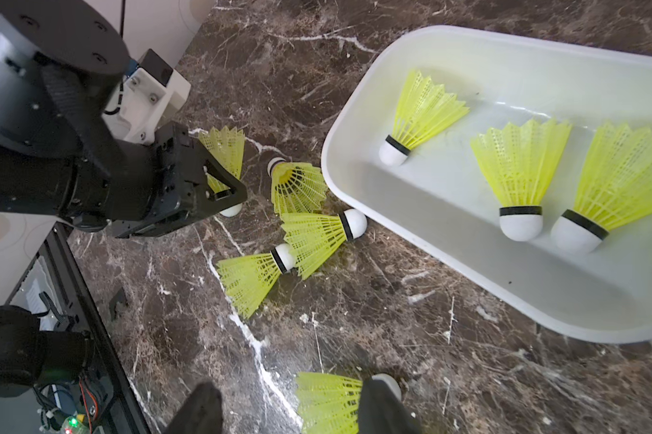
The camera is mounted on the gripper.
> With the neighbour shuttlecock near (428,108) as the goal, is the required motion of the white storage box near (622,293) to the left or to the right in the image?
Left.
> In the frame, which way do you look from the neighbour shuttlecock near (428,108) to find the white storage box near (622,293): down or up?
Down.
